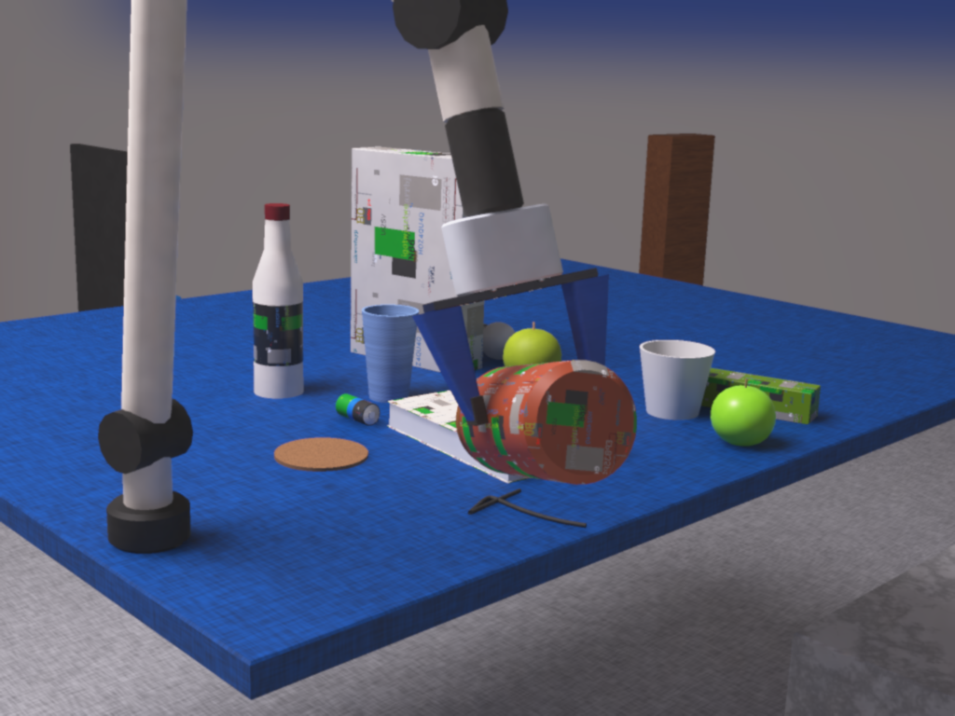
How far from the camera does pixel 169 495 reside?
1.016m

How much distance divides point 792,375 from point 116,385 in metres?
0.892

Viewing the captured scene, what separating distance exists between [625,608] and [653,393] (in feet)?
5.493

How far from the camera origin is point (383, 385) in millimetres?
1446

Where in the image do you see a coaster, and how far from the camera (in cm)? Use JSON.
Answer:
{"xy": [321, 454], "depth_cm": 124.8}

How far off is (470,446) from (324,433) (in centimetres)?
53.6

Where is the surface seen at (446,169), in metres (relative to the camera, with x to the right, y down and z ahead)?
(-0.040, -0.241, 1.530)

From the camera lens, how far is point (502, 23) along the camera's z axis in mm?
789

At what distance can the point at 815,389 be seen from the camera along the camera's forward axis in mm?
1429

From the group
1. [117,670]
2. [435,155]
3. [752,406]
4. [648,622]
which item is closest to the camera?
[752,406]

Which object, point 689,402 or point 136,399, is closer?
point 136,399

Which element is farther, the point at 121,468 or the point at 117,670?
the point at 117,670

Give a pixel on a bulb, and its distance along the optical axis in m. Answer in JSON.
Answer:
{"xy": [496, 338], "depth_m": 1.647}

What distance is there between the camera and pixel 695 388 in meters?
1.411

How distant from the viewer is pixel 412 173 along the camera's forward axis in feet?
5.131

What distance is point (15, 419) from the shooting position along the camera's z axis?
1.341m

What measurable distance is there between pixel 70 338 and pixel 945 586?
73.61 inches

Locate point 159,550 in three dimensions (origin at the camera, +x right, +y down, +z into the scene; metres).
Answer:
(-0.265, 0.161, 1.002)

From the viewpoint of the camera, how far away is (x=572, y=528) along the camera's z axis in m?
1.087
